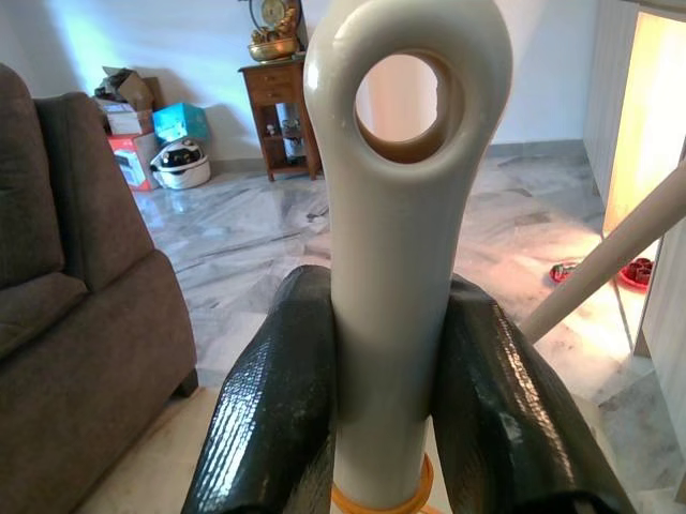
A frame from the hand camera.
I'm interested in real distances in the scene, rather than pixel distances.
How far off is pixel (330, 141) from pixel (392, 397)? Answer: ~4.7 cm
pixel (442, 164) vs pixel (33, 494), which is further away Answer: Pixel (33, 494)
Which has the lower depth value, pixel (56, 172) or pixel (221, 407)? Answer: Pixel (221, 407)
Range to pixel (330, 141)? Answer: ~6.3 cm
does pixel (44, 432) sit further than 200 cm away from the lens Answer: Nope
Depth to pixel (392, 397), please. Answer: ~8.0 cm
